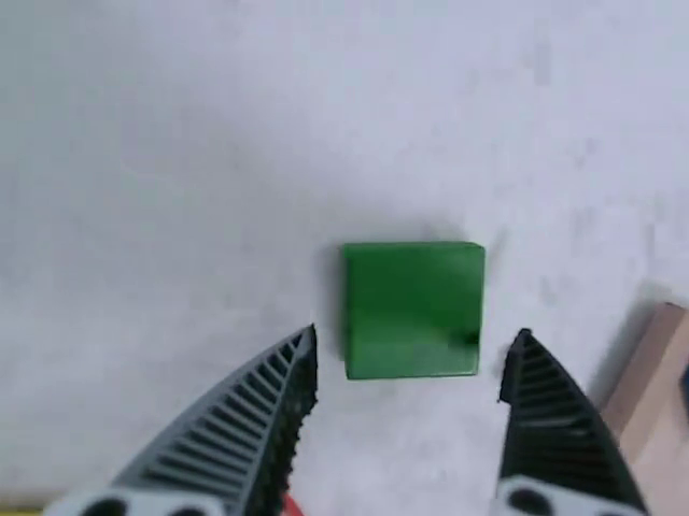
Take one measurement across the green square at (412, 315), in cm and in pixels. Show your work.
Actual size ≈ 3.6 cm
Edges: (412, 242), (412, 377)
Size in pixels = 377 - 242 = 135 px
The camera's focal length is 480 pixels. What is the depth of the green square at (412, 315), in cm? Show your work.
Distance = focal length * actual size / size in pixels = 480 * 3.6 / 135 = 12.8 cm
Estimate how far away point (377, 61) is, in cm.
12.2
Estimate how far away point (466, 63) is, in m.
0.124
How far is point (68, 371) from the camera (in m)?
0.126
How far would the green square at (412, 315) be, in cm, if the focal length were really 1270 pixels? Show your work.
Distance = focal length * actual size / size in pixels = 1270 * 3.6 / 135 = 33.9 cm
